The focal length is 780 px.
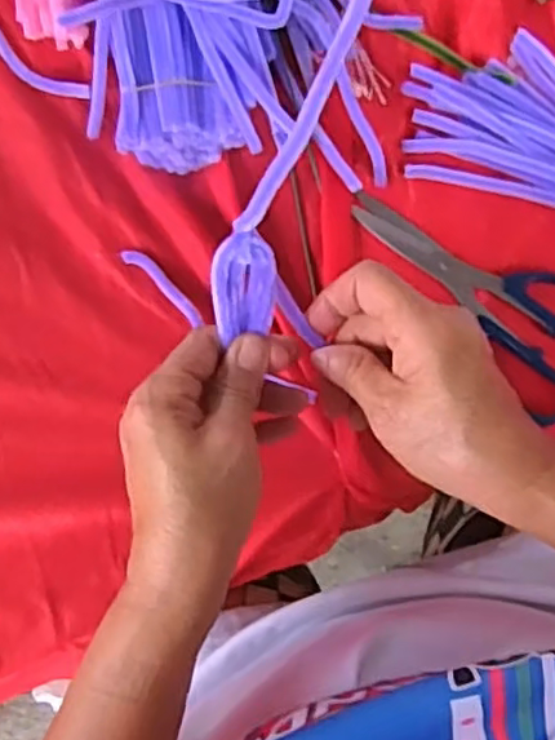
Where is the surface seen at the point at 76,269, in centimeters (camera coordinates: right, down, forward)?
(-11.9, -5.9, 46.3)

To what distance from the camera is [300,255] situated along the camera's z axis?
470 mm

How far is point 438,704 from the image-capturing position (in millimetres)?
242

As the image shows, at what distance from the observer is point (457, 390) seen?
1.034 ft

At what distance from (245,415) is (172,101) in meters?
0.216

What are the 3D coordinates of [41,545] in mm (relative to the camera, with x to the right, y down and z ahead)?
(-128, 96, 421)

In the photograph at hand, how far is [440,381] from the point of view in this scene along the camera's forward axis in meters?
0.317

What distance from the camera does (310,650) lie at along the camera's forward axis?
38.0 centimetres

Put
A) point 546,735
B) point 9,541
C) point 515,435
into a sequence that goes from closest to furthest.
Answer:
point 546,735
point 515,435
point 9,541

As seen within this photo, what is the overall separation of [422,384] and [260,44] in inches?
9.54

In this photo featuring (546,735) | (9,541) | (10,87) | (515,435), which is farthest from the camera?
(10,87)

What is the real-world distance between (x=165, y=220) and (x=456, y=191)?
0.176 m

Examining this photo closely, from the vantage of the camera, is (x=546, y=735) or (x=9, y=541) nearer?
(x=546, y=735)

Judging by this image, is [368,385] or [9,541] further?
[9,541]

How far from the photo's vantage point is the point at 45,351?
449 millimetres

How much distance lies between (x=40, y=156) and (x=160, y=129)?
0.080m

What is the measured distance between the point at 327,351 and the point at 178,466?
0.303 ft

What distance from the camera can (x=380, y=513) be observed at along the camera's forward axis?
0.439 meters

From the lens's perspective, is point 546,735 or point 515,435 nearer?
point 546,735

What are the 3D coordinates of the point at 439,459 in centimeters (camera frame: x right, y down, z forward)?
(6.7, 3.7, 32.4)

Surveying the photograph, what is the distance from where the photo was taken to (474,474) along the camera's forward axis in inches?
12.64

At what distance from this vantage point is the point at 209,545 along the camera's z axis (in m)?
0.304

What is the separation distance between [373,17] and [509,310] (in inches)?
7.78
